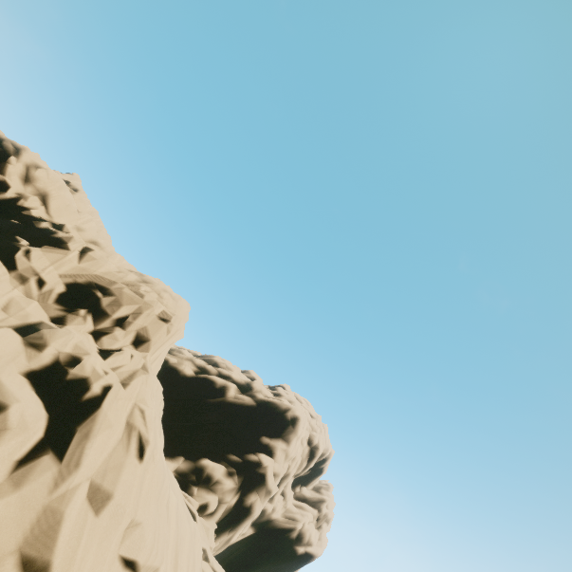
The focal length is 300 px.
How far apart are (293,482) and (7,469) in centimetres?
3579

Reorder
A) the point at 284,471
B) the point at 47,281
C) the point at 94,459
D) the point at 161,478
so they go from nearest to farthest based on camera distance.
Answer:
the point at 94,459
the point at 161,478
the point at 47,281
the point at 284,471

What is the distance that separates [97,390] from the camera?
1093cm

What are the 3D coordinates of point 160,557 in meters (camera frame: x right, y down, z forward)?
(-3.84, 8.32, 9.46)

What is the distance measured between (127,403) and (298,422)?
2254 cm

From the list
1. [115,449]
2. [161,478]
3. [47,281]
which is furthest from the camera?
[47,281]

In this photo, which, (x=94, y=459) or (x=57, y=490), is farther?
(x=94, y=459)

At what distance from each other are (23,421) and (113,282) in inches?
459

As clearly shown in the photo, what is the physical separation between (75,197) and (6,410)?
107 feet

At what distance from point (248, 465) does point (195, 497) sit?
17.5 feet

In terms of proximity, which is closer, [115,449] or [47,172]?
[115,449]

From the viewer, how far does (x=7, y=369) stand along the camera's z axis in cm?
981

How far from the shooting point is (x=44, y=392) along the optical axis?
10289 mm

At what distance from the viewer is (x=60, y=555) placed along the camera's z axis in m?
6.81

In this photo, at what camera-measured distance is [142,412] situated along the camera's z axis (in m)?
11.9

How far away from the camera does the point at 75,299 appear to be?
16.4m

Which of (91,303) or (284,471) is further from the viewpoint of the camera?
(284,471)

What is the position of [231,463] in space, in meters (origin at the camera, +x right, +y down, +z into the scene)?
(-4.42, 14.50, 25.04)

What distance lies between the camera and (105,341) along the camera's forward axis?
50.7ft

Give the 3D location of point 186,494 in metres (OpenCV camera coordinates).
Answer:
(-6.66, 13.95, 20.55)

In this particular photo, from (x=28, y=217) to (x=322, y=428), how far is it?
1413 inches

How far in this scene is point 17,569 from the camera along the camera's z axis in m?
6.34

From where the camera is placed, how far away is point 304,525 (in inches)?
1265
